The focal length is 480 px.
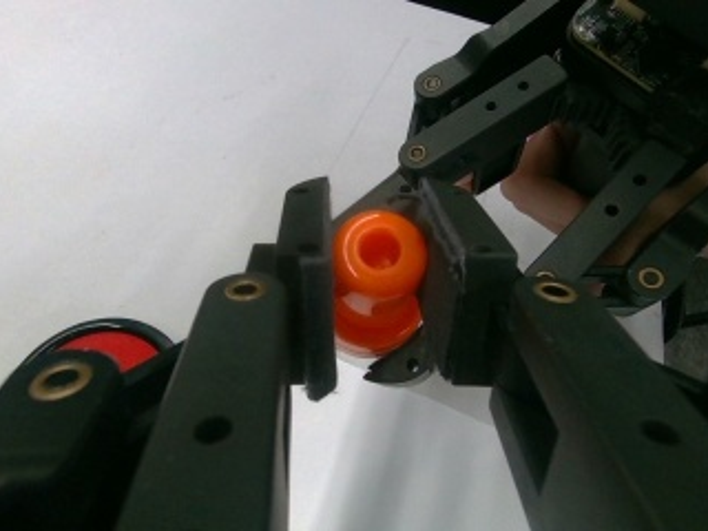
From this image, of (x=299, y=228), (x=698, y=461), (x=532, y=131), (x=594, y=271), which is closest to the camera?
(x=698, y=461)

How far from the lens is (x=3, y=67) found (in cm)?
29.5

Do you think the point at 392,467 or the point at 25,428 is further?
the point at 392,467

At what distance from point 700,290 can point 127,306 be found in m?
1.37

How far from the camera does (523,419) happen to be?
0.260 feet

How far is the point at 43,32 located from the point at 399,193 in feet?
1.07

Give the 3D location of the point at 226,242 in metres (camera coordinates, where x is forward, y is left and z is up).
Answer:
(0.247, 0.066, 0.012)

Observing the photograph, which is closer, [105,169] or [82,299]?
[82,299]

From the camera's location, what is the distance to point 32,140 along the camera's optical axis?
0.870 ft

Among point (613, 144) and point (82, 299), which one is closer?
point (613, 144)

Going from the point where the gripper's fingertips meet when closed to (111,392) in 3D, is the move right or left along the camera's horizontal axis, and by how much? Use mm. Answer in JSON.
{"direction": "left", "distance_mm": 33}

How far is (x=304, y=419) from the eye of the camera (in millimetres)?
201

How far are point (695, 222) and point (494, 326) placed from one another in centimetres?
6.4

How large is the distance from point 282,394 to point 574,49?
4.77 inches

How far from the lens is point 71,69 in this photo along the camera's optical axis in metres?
0.30

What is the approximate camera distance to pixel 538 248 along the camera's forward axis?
27.6cm

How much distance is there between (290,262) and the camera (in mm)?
85

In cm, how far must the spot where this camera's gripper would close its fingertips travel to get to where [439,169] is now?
4.2

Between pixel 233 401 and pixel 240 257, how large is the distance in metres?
0.19

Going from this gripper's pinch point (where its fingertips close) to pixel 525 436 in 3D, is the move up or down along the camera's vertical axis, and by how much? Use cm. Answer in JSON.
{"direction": "down", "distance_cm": 3.2}

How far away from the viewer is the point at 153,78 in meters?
0.31

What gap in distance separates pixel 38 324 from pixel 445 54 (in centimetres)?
33.8

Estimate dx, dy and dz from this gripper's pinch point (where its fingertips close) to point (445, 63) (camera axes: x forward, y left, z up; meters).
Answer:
(0.032, -0.025, 0.054)

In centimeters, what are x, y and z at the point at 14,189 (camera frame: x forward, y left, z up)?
(24.4, 17.7, 4.0)

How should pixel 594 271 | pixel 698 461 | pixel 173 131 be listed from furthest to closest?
pixel 173 131, pixel 594 271, pixel 698 461

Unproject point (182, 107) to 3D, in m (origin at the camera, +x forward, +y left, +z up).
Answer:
(0.301, 0.109, 0.100)

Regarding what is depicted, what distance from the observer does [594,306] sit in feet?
0.25
